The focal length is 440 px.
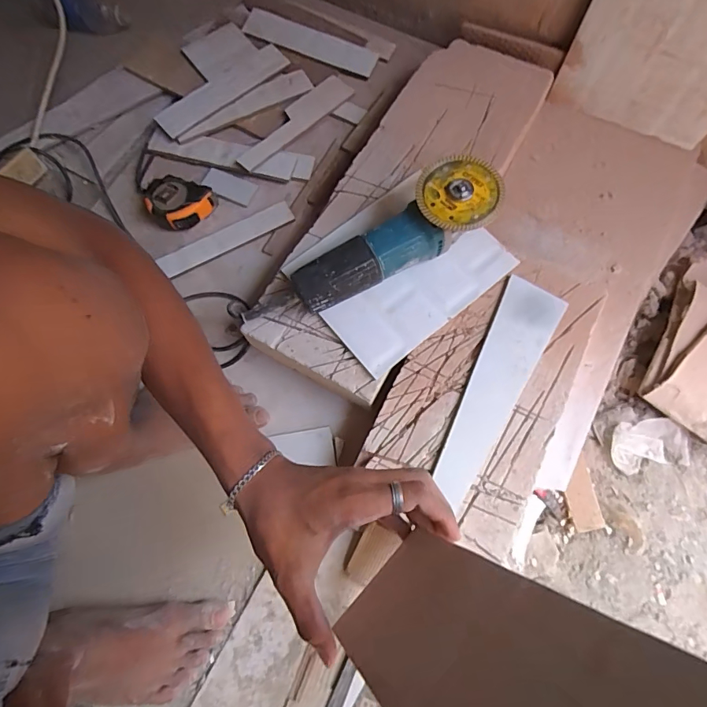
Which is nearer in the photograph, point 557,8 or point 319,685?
point 319,685

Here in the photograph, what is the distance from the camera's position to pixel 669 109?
683mm

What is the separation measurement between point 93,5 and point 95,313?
90.1cm

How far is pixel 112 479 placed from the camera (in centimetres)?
58.8

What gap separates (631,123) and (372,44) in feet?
1.501

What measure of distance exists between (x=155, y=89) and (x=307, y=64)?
10.47 inches

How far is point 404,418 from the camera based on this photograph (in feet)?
1.747

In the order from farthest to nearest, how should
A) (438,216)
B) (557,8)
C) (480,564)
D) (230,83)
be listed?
1. (230,83)
2. (557,8)
3. (438,216)
4. (480,564)

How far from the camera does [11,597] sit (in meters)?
0.398

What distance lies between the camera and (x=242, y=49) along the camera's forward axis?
0.761m

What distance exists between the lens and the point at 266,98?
0.750 m

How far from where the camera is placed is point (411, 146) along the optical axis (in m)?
0.645

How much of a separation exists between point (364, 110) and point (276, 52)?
0.611ft

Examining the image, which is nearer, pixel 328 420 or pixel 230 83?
pixel 328 420

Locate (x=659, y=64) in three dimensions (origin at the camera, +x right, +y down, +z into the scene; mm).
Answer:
(447, -422, 645)

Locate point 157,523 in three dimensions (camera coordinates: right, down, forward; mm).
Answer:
(-260, 226, 584)

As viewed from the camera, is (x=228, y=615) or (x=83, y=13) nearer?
(x=228, y=615)

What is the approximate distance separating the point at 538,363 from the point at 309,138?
1.683 ft

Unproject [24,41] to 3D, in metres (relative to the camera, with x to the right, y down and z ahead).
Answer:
(-0.675, -0.641, 0.906)

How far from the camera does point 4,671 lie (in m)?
0.321

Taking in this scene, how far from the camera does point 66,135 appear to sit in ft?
2.426

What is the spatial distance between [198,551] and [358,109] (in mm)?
732

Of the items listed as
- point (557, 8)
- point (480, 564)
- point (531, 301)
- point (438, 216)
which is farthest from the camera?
point (557, 8)
